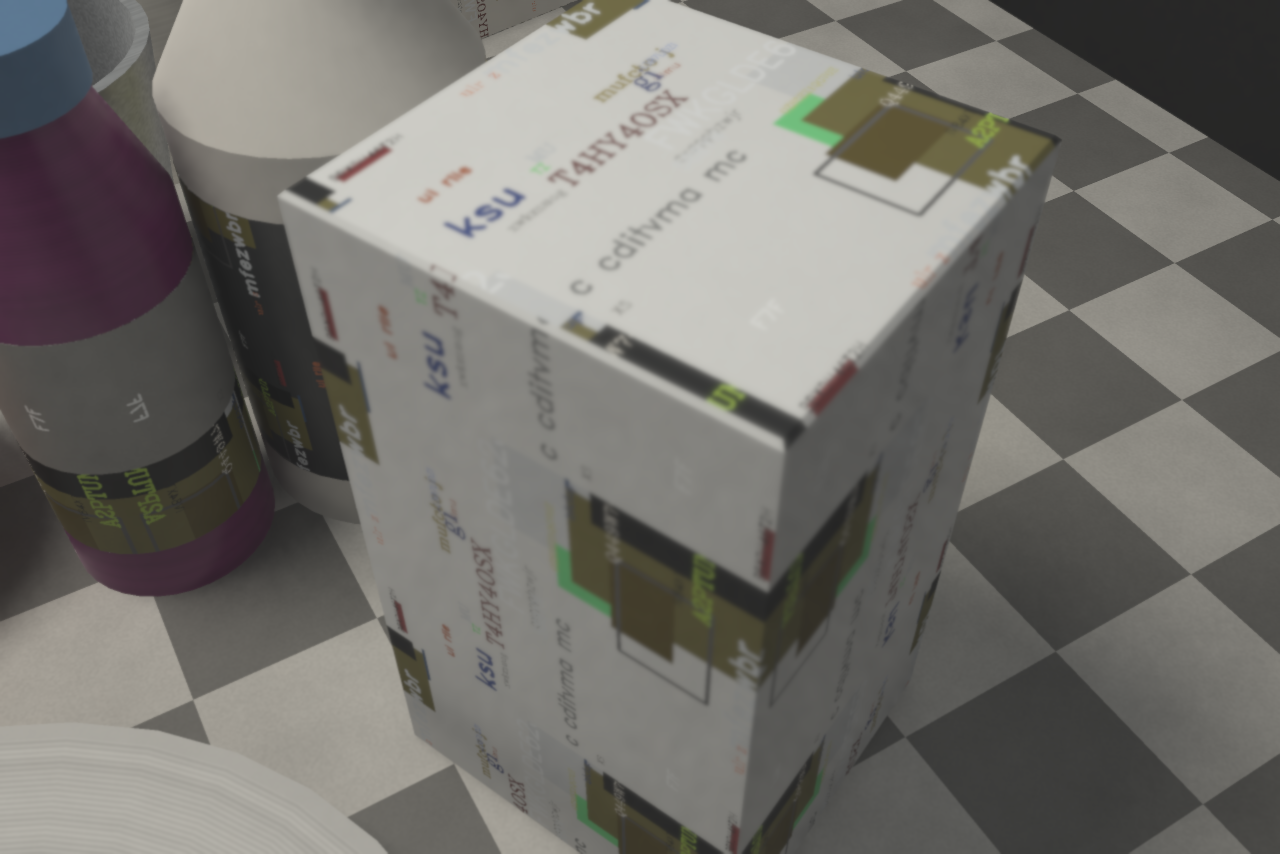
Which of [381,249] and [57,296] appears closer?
[381,249]

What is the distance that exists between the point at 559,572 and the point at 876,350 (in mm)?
57

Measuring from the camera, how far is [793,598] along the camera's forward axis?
0.15 metres

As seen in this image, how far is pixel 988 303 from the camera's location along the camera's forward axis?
0.17 m

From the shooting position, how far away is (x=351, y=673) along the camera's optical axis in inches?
10.13

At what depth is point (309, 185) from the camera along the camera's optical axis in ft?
0.51

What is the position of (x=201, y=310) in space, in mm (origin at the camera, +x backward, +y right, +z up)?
(-239, -84, 22)

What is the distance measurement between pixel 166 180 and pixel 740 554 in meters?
0.14

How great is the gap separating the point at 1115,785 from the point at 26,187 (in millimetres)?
222

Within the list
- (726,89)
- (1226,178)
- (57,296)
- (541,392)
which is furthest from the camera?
(1226,178)

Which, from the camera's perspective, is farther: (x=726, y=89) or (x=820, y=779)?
(x=820, y=779)

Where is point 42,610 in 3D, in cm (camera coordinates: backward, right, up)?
(-26.8, -12.8, -3.9)

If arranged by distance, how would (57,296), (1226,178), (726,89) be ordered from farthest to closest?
(1226,178), (57,296), (726,89)

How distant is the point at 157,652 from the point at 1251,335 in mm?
279

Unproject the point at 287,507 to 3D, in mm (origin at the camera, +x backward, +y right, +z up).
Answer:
(-288, -81, -19)

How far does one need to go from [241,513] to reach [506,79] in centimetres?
13.7

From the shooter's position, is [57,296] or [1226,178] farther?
[1226,178]

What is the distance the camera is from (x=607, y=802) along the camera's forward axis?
0.21 meters

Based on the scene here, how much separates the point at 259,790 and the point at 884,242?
0.489ft

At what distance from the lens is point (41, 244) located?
207 mm

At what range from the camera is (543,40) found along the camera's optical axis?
17.9 centimetres

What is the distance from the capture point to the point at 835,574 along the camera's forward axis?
16.3 cm

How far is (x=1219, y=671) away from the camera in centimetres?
25.7
